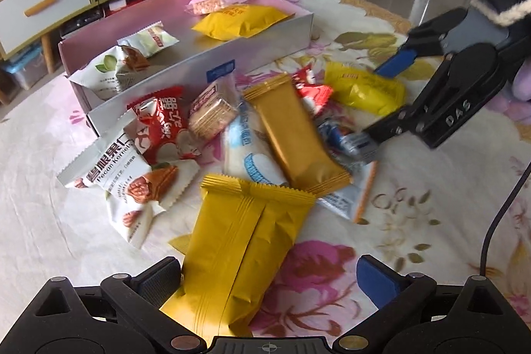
If the camera's axes are x right, y down, z forward, what are the coordinates of the long gold bar relative to the camera, in cm?
(1.6, -4.1, 19.9)
